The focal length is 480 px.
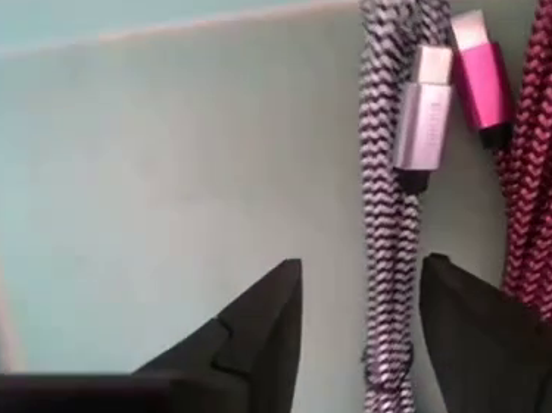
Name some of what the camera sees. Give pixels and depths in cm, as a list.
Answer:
- teal tray [134, 191]: 16.4 cm

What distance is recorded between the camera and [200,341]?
67mm

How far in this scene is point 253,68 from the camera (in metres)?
0.133

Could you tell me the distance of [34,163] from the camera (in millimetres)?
180

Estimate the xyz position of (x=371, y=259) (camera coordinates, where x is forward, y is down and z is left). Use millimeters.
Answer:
(112, 13, -23)

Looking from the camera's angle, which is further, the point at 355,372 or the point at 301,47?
the point at 355,372

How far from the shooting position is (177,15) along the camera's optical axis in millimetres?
137

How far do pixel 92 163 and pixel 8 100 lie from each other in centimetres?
4.0

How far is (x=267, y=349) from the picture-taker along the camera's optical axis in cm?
6.6

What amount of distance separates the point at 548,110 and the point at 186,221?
11.1 cm

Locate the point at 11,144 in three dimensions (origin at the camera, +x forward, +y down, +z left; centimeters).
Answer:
(18.2, -2.3, 9.7)

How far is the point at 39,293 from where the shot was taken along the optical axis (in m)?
0.200

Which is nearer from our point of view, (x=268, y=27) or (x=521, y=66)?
(x=521, y=66)

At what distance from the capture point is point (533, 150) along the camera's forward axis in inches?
3.73

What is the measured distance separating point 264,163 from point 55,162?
3.25 inches

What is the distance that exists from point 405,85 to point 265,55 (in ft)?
0.155

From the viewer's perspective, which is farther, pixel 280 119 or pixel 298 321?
pixel 280 119

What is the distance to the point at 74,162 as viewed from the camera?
172 millimetres
